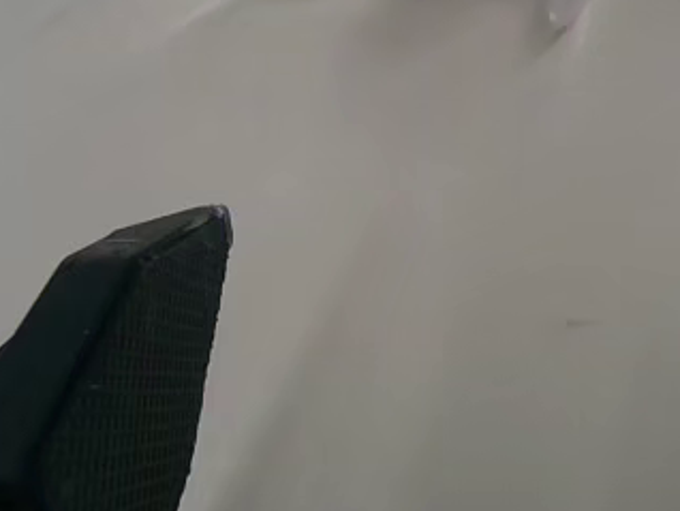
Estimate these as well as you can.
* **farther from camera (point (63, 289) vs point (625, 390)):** point (625, 390)
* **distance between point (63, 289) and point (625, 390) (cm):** 13
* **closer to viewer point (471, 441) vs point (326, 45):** point (471, 441)
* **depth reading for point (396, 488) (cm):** 18
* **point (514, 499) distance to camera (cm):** 17
